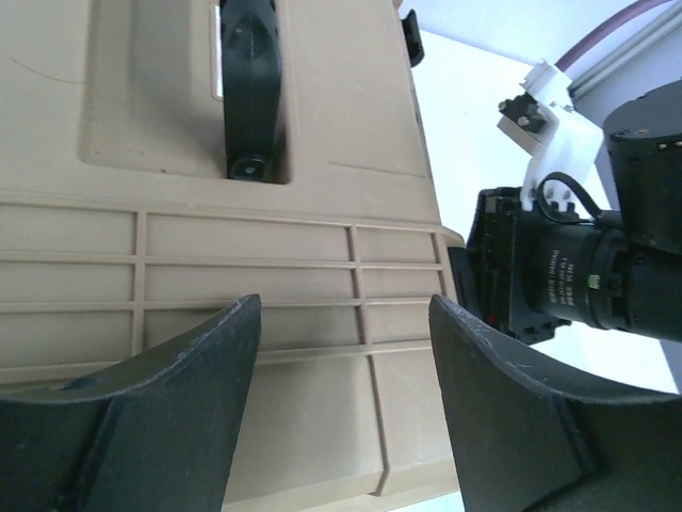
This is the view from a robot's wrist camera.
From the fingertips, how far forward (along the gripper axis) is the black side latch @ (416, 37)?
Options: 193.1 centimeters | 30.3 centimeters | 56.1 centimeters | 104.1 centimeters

30.3 centimeters

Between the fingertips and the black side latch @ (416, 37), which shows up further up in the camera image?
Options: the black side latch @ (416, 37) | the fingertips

the black side latch @ (416, 37)

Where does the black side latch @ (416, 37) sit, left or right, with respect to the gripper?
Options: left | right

right

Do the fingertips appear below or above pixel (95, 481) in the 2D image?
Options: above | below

above

